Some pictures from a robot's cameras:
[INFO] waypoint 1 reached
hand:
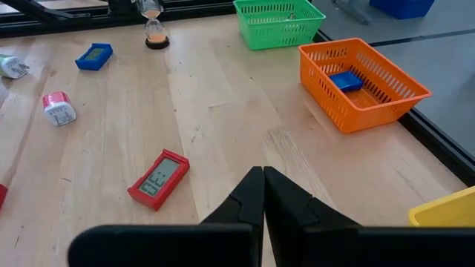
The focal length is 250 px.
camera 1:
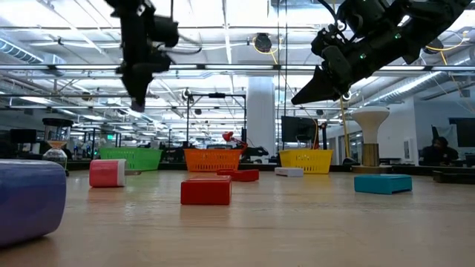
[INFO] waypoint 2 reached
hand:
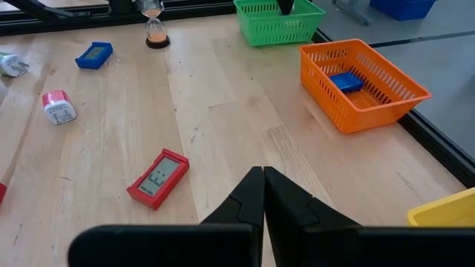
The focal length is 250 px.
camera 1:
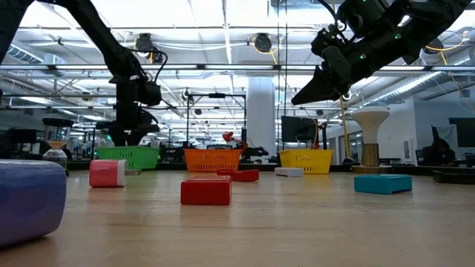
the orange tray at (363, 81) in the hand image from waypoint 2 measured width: 15 centimeters.
